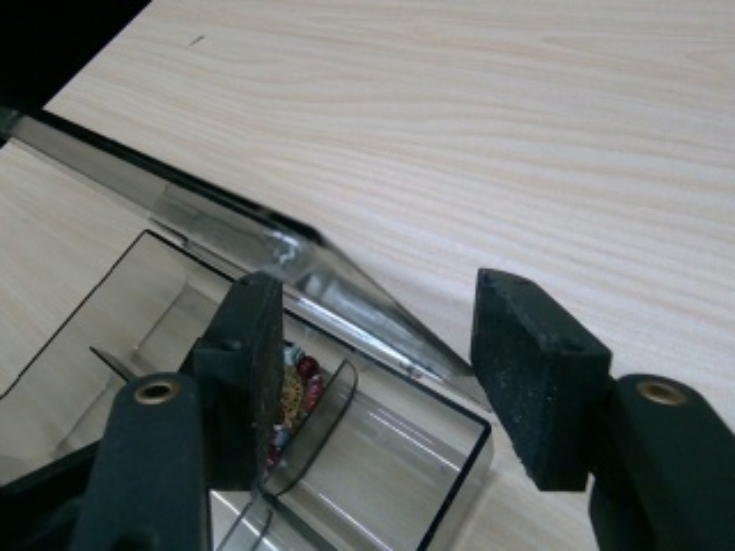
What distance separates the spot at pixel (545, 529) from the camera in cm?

~17.1 cm.

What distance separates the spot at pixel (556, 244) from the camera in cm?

~22.4 cm.

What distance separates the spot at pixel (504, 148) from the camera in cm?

~25.9 cm.

